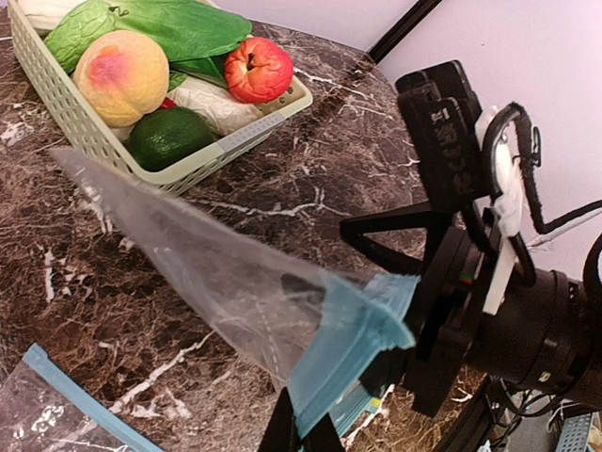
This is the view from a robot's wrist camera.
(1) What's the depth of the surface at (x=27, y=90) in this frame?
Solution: Approximately 22.7 centimeters.
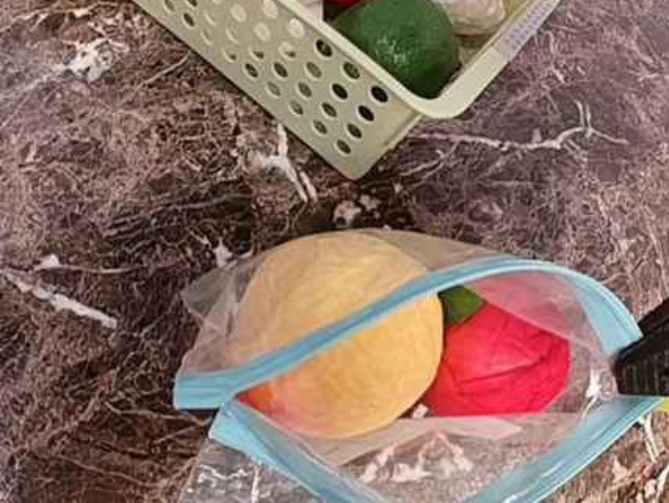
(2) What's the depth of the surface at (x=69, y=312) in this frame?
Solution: Approximately 21.1 centimeters.
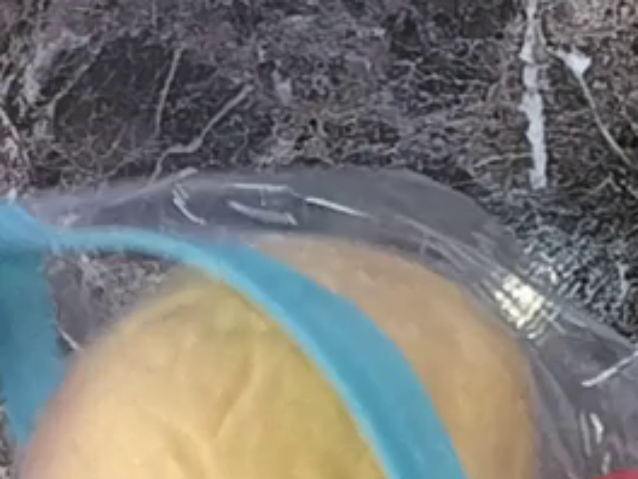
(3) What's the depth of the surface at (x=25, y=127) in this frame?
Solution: Approximately 34.8 centimeters.
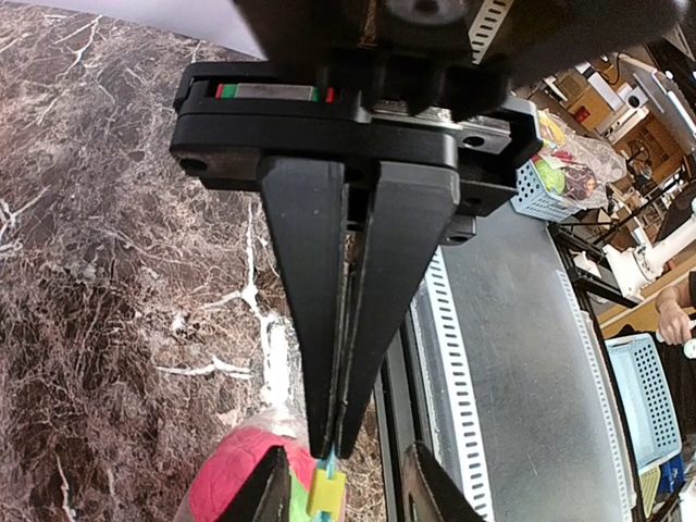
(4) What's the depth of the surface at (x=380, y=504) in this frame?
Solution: Approximately 25.4 centimeters.
